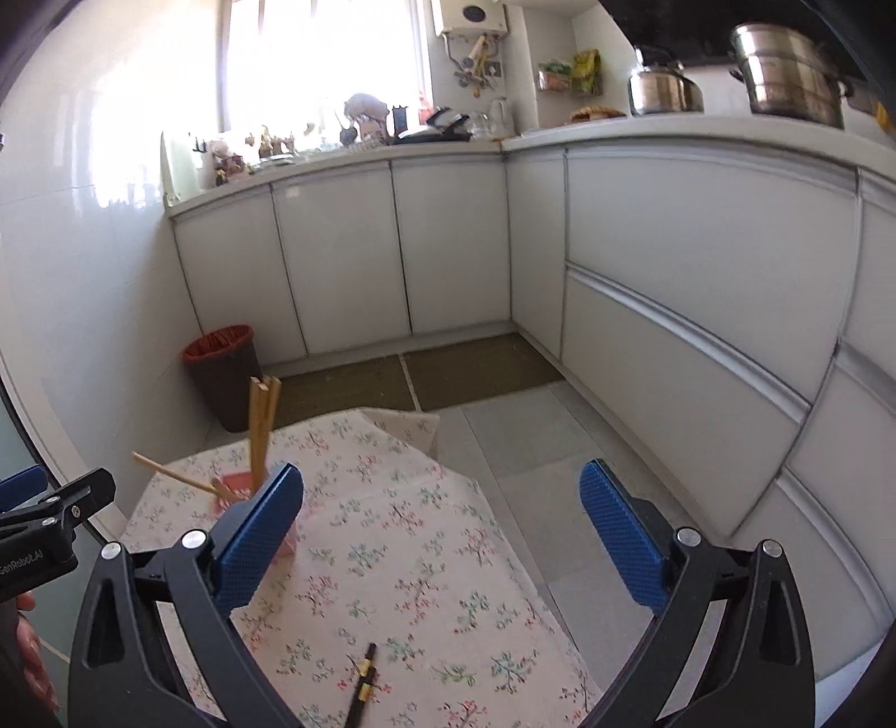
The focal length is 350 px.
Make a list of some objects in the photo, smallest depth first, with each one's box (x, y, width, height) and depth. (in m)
1. wooden chopstick: [250, 377, 19, 116]; 0.363 m
2. wooden chopstick: [259, 377, 23, 93]; 0.372 m
3. brown trash can: [182, 325, 80, 108]; 0.882 m
4. brown floor mat: [275, 356, 139, 72]; 1.204 m
5. brown floor mat: [405, 334, 157, 77]; 1.209 m

